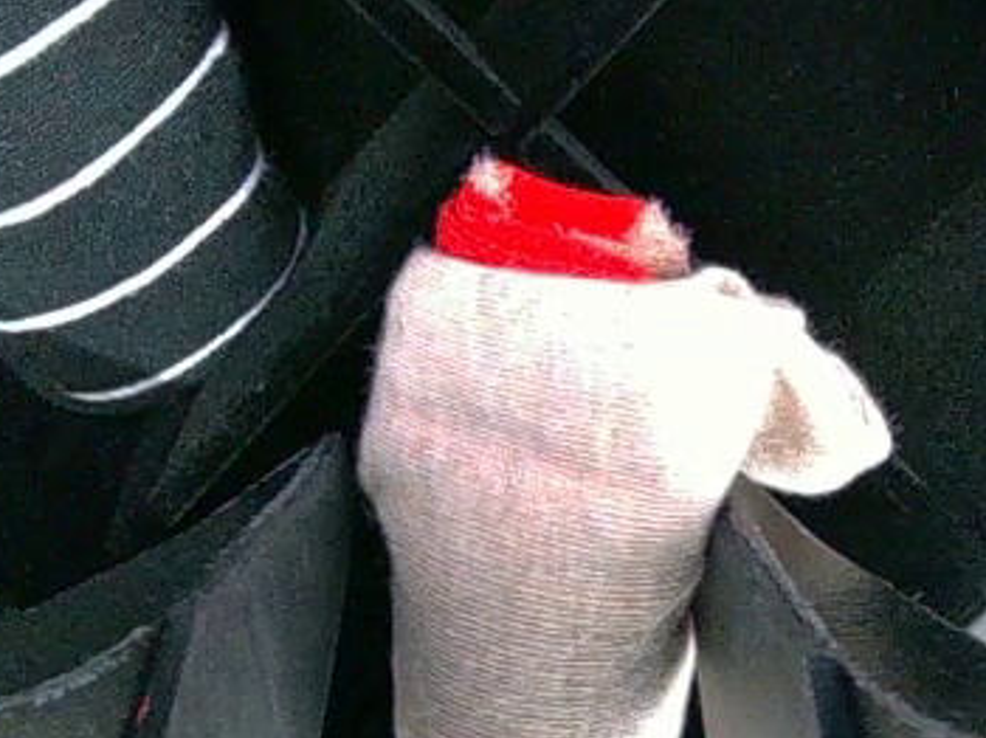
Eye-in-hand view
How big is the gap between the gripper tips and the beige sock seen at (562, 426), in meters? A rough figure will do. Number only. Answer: 0.03
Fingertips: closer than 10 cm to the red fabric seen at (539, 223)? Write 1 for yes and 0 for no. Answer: 1
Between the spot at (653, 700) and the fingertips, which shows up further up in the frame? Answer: the fingertips
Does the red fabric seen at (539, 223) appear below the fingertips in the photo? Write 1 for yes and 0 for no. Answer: 0
